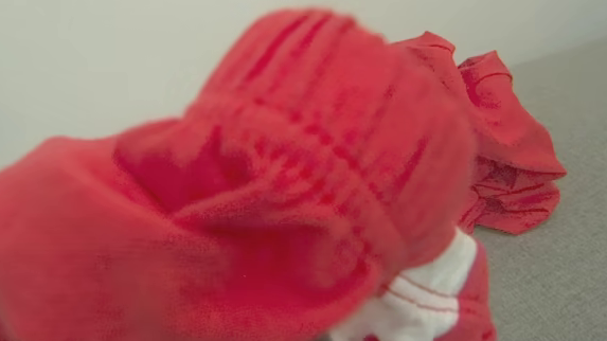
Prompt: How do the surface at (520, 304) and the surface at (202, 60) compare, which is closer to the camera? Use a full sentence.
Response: Looking at the surface at (520, 304) and the surface at (202, 60), what sits nearer the lens is the surface at (520, 304).

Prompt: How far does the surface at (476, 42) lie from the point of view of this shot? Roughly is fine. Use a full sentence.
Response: The z-distance from the camera to the surface at (476, 42) is 77 centimeters.

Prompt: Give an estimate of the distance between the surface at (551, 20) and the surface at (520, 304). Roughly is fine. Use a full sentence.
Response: The vector from the surface at (551, 20) to the surface at (520, 304) has a length of 64 centimeters.

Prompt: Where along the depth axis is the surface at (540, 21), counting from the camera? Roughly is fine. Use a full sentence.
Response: The estimated depth of the surface at (540, 21) from the camera is 80 centimeters.

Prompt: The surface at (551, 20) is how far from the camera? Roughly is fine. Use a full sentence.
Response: The distance from the camera to the surface at (551, 20) comes out to 80 centimeters.

